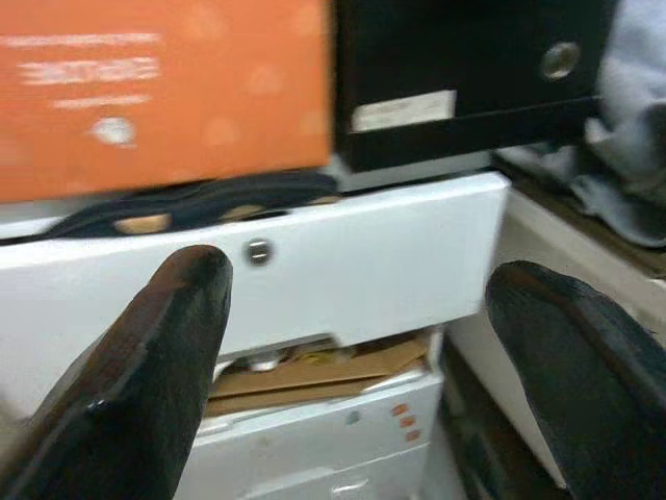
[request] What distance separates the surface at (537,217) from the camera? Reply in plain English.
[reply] I'd estimate 14 inches.
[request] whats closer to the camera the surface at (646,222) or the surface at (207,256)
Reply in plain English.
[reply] The surface at (207,256), I think.
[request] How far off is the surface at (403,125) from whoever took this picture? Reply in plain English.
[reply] I'd say 12 inches.
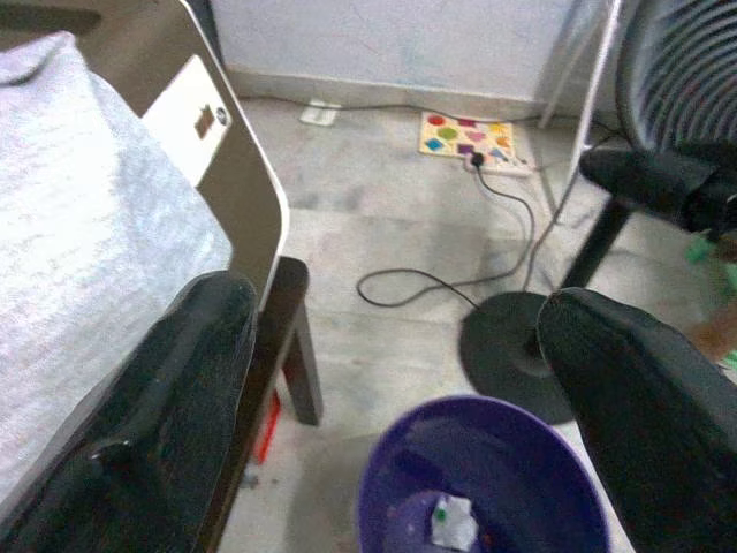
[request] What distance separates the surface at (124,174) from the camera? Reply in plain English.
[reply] I'd estimate 8 inches.
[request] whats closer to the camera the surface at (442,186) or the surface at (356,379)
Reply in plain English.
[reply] The surface at (356,379), I think.
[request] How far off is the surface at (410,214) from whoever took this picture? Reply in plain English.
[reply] I'd say 47 inches.
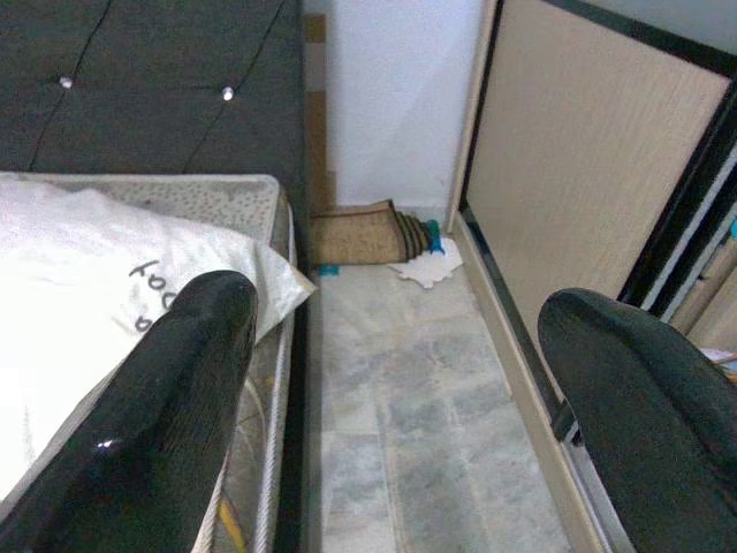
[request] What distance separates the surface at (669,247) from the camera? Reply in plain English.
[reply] I'd estimate 25 inches.
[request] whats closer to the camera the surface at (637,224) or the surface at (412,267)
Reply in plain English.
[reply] The surface at (637,224), I think.
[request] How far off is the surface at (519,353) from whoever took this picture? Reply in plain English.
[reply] I'd say 42 inches.
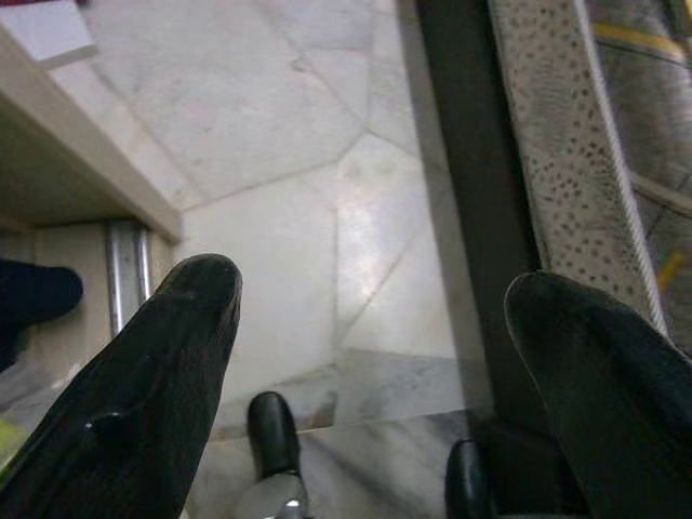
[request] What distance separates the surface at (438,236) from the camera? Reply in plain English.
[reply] I'd estimate 30 inches.
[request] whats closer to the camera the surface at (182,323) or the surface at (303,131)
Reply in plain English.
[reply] The surface at (182,323), I think.
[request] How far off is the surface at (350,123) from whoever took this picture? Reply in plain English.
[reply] I'd say 31 inches.
